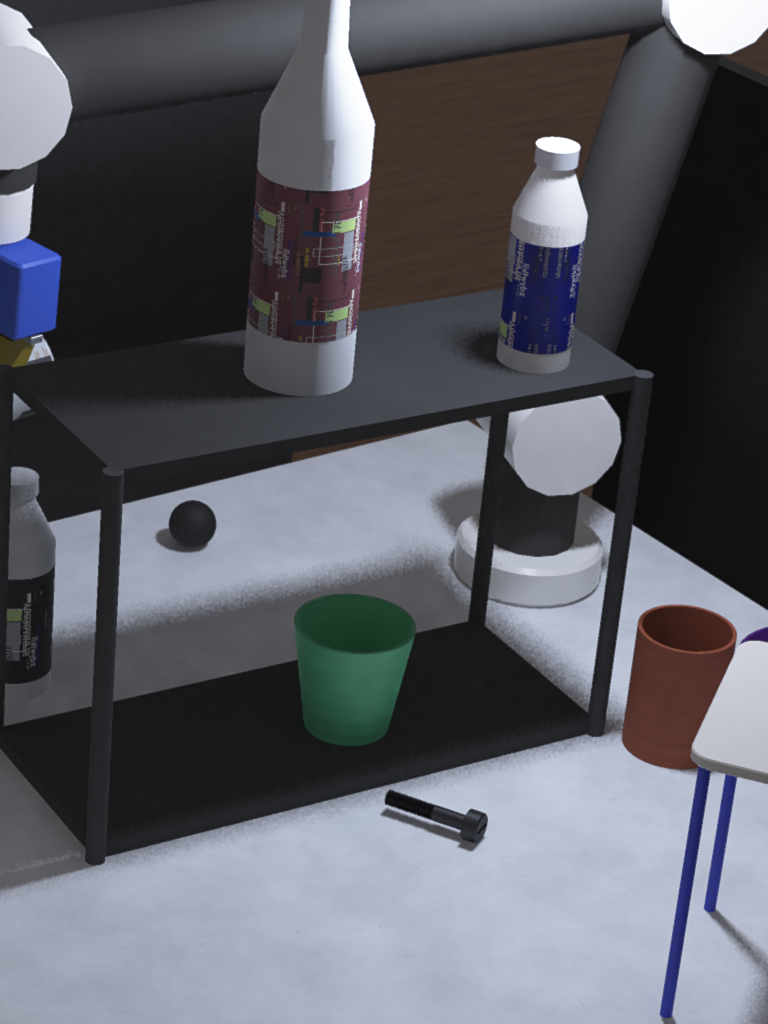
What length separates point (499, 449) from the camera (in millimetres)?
2253

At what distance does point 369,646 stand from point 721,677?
263 mm

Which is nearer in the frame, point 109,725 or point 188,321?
point 109,725

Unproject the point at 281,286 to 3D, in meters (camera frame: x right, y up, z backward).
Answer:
(-0.069, 0.152, -1.959)

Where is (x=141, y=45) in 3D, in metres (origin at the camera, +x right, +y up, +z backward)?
(-0.174, 0.334, -2.079)

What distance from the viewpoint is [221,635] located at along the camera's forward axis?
2294 mm

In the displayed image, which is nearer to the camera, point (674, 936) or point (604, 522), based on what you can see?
point (674, 936)

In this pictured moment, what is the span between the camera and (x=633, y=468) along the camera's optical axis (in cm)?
210.0

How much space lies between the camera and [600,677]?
2180 mm

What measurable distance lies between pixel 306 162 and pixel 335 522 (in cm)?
61.6

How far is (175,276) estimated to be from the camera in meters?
2.77

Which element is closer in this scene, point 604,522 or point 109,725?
point 109,725

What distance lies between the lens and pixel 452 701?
7.255 feet

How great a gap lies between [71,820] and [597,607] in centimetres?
55.1

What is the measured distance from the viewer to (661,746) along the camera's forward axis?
2.17 meters

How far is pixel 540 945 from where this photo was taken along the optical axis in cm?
195.6

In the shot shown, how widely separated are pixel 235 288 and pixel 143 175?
0.576ft
